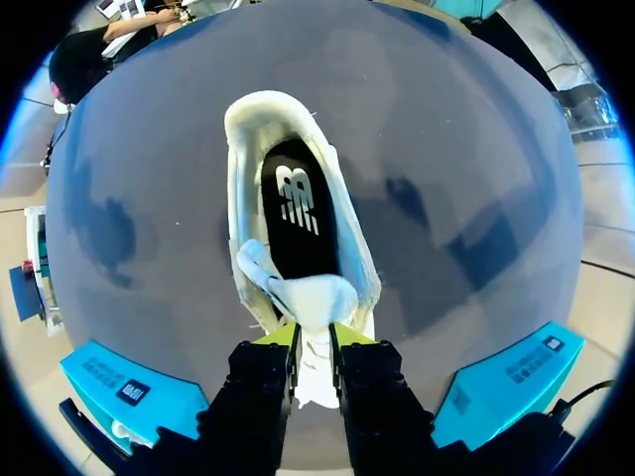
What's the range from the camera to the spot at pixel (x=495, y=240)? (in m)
0.209 m.
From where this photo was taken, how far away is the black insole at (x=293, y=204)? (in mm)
About 167 mm from the camera.
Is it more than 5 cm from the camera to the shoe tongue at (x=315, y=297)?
yes
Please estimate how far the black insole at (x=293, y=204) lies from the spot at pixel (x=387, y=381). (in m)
0.140 m or so.
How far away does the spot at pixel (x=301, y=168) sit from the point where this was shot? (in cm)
It's roughly 15.9 cm from the lens.
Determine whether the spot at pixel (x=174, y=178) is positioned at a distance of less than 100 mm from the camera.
no
